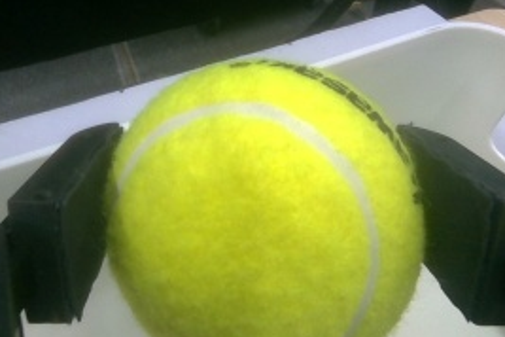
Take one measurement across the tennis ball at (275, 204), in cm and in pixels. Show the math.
Real size: about 5.7 cm
Endpoints: (108, 204), (420, 204)
Apparent size = 420 - 108 = 312 px
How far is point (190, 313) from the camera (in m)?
0.071
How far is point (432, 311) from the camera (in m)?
0.182
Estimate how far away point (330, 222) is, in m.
0.064
